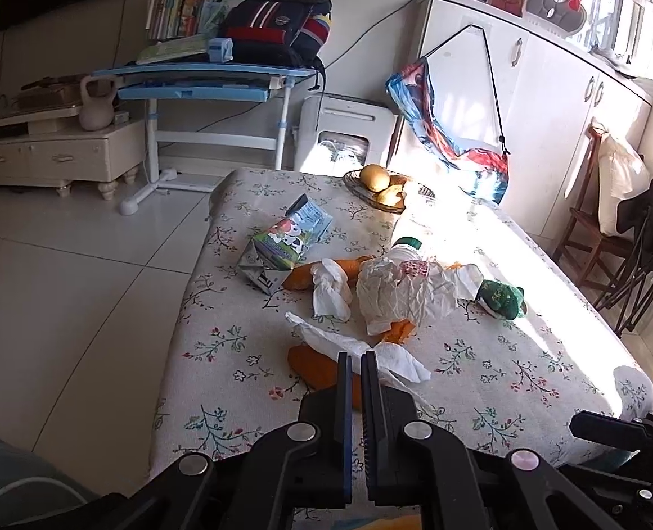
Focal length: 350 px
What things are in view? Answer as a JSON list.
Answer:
["gripper", "table with floral tablecloth", "crumpled white tissues", "crumpled packet", "orange items", "green crumpled item", "shallow basket with round items", "colourful bag with black strap", "blue and white desk", "backpack", "books", "jug", "low cabinet", "white cupboards", "wooden chair", "tiled floor"]
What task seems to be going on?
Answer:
A gripper seems to be about to clear litter such as crumpled tissues and packaging off a table.
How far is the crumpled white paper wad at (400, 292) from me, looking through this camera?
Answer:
27 cm
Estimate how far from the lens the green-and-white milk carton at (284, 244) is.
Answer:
30 cm
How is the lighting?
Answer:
Strong sunlight from the right overexposes part of the tablecloth, while the rest of the room is more softly lit.
